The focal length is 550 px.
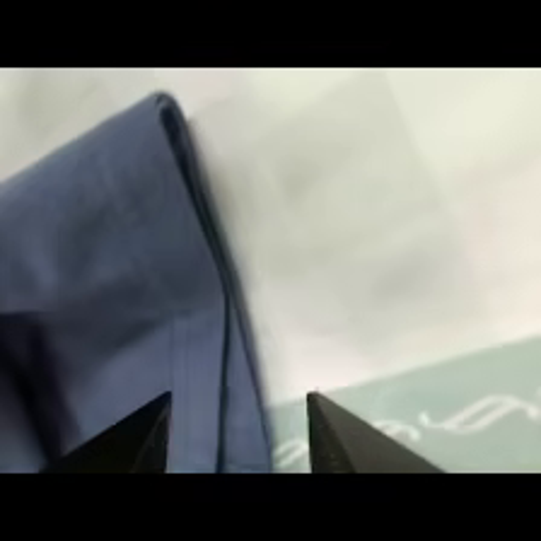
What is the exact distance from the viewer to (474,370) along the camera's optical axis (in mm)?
171

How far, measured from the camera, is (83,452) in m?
0.140

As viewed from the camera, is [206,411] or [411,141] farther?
[206,411]

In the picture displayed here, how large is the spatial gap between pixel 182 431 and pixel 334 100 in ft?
0.497

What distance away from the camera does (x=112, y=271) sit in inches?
8.79

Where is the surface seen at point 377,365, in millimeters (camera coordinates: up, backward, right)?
(-22, -186, 48)

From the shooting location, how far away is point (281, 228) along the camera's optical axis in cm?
18.5

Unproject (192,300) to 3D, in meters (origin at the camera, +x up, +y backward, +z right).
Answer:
(0.000, -0.215, -0.017)

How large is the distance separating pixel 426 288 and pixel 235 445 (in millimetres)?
107

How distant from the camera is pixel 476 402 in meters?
0.174

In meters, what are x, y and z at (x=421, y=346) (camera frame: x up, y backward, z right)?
(-0.015, -0.176, 0.059)

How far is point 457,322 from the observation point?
0.168 metres

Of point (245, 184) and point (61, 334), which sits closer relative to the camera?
point (245, 184)

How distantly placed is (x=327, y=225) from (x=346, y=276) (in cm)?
1.8

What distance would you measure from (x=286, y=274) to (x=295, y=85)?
0.060 metres

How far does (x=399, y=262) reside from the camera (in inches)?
6.68

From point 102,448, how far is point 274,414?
0.088m

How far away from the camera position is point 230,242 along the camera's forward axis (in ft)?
0.644

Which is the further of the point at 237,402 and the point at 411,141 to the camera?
the point at 237,402

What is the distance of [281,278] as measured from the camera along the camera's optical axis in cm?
19.2

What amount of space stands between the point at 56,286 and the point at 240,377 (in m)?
0.090
